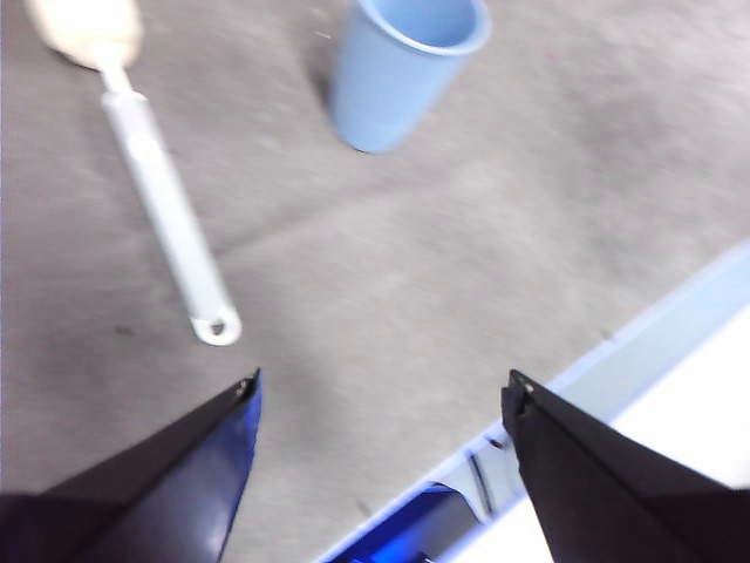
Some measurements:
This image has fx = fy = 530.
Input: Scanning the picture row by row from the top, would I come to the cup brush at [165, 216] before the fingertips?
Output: yes
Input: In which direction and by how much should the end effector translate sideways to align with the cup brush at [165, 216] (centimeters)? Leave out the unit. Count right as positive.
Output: -12.1
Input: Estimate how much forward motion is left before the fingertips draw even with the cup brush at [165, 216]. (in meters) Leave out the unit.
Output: 0.176
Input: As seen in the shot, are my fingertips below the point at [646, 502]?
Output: no
